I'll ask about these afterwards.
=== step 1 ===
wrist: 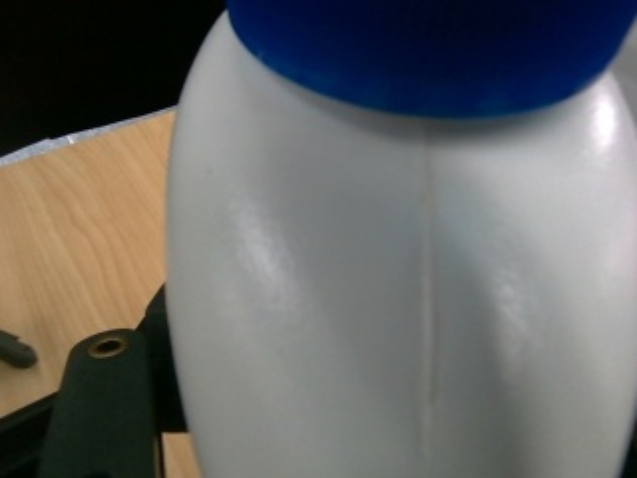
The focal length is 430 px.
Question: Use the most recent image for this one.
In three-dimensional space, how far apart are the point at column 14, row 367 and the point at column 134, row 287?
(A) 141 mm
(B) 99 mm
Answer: B

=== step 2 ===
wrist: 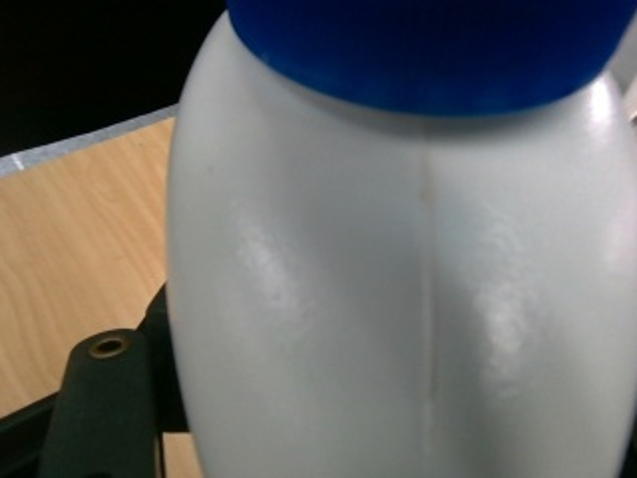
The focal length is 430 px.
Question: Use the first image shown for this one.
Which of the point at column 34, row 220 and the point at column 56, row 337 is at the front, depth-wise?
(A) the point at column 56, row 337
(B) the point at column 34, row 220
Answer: A

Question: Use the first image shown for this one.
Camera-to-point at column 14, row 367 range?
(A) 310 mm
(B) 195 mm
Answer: A

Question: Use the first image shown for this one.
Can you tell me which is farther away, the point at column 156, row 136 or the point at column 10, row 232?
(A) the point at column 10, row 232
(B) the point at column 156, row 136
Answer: B

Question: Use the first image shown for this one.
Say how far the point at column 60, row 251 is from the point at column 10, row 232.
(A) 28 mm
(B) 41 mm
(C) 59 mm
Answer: C

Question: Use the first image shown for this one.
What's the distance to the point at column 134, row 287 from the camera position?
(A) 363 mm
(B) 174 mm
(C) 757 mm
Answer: A

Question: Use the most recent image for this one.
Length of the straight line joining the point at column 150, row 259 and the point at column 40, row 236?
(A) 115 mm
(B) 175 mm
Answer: A

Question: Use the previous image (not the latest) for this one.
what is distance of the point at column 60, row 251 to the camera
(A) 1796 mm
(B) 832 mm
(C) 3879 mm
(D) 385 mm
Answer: D

